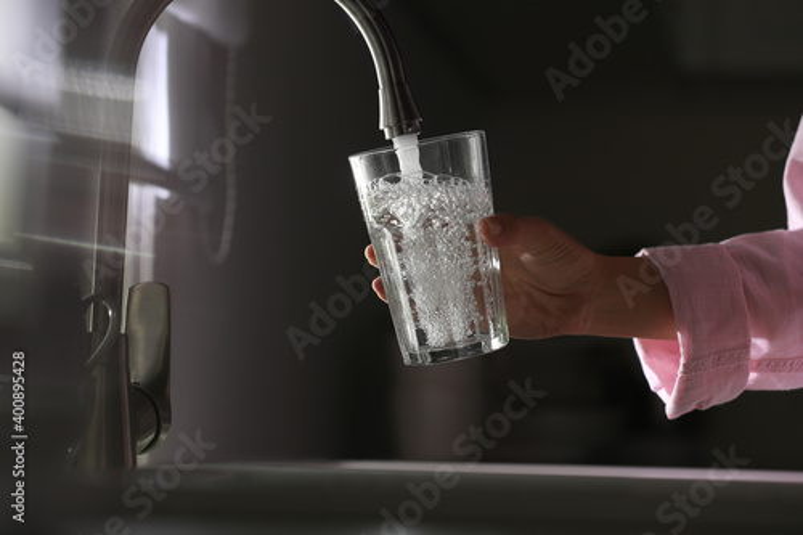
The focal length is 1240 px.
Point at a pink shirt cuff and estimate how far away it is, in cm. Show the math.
Location: (699, 330)
Edges: (696, 408), (702, 246)
Apparent span = sqrt((702 - 696)**2 + (408 - 246)**2) = 162 px
True span ~ 10.9 cm
Depth = focal length * true span / apparent span = 1240 * 10.9 / 162 = 83.4 cm
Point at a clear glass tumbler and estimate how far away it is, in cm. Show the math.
Location: (434, 245)
Edges: (418, 142), (456, 359)
Apparent span = sqrt((456 - 418)**2 + (359 - 142)**2) = 220 px
True span ~ 12.8 cm
Depth = focal length * true span / apparent span = 1240 * 12.8 / 220 = 72.1 cm
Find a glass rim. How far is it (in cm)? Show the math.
Location: (421, 143)
Edges: (349, 156), (484, 130)
Apparent span = sqrt((484 - 349)**2 + (156 - 130)**2) = 137 px
True span ~ 7.9 cm
Depth = focal length * true span / apparent span = 1240 * 7.9 / 137 = 71.5 cm
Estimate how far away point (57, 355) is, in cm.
60.4
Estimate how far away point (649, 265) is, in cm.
84.4
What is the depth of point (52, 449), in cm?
60.4
